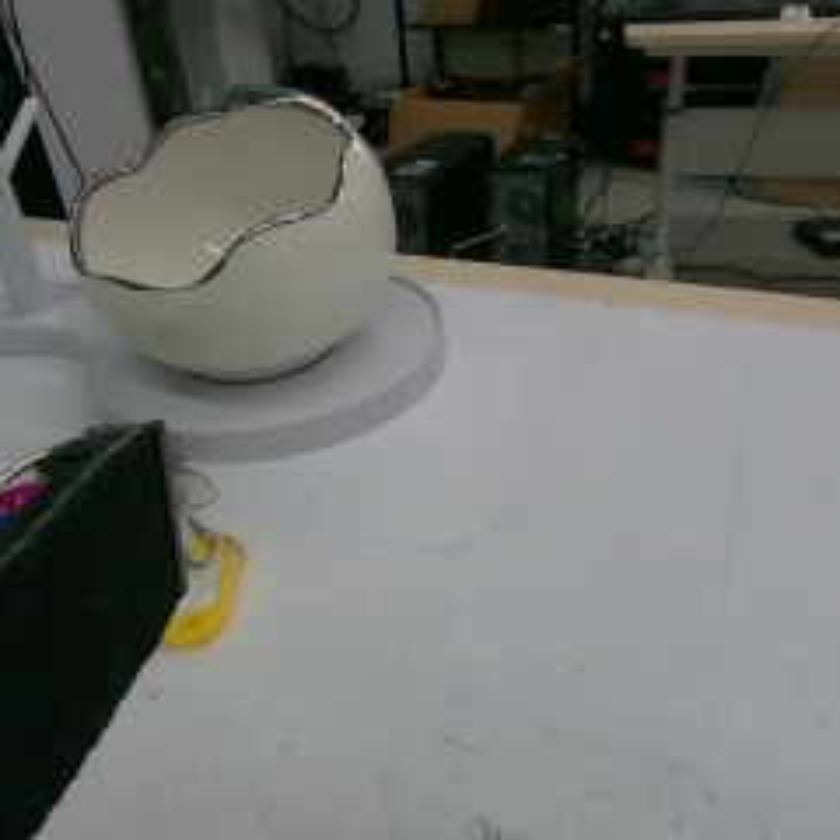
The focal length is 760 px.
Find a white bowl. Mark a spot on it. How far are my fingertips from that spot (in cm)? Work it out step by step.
Where the fingertips would meet: pixel (518, 463), depth ~ 11.2 cm
White bowl: pixel (253, 159), depth ~ 35.0 cm
Forward = object depth - fingertip depth = 35.0 - 11.2 = 23.8 cm
Right of the fingertips ~ -10.3 cm
Down from the fingertips ~ -12.6 cm
Straight-line distance = sqrt(forward**2 + right**2 + down**2) = sqrt(23.8**2 + (-10.3)**2 + (-12.6)**2) = 28.8 cm
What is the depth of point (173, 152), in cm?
35.2
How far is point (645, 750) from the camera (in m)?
0.194
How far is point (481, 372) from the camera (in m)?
0.354
